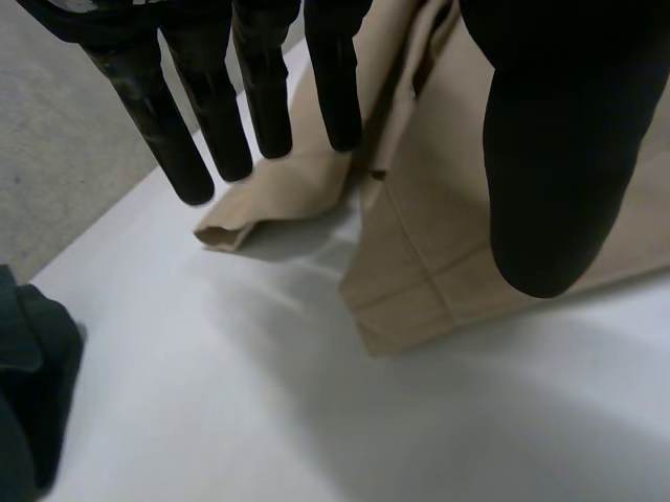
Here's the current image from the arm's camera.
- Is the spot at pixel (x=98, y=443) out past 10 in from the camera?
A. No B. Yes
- A
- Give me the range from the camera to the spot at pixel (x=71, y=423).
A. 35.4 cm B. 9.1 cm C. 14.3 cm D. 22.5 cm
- D
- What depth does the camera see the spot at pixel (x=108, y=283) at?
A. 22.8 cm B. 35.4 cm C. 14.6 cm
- B
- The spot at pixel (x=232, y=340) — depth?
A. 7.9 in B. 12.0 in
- A
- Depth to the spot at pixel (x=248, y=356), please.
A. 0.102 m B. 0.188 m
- B
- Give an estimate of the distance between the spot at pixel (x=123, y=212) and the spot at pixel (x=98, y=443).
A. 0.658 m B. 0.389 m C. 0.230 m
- B
